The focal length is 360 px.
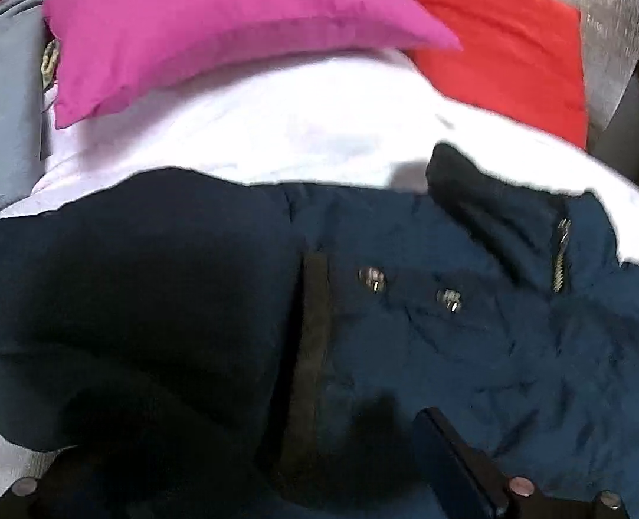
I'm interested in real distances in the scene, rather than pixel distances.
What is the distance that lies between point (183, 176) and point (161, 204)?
0.076 feet

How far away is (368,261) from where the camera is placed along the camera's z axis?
20.0 cm

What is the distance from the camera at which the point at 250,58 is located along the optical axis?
31.4 cm

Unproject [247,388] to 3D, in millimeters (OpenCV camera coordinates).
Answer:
(-25, 45, 120)

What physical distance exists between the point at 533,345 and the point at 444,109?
14.91 inches

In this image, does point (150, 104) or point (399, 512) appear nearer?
point (399, 512)

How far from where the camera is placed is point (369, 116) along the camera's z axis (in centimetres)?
36.9

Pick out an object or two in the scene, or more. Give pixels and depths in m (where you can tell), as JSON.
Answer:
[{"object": "red cushion", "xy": [505, 36]}, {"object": "navy padded jacket", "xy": [505, 366], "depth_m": 0.172}, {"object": "magenta pillow", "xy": [211, 18], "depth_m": 0.239}]

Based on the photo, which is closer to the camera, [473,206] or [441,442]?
[441,442]

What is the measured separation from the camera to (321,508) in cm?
11.2

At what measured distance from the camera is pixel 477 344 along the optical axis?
17.1 centimetres

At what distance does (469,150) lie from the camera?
1.278ft

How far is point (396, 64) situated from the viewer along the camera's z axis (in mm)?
422

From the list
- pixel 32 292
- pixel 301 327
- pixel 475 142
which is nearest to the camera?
pixel 32 292

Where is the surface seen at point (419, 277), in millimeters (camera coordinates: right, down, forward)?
(55, 9, 192)

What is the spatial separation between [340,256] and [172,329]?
105 millimetres

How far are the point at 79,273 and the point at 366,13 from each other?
342 millimetres

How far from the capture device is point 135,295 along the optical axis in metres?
0.118
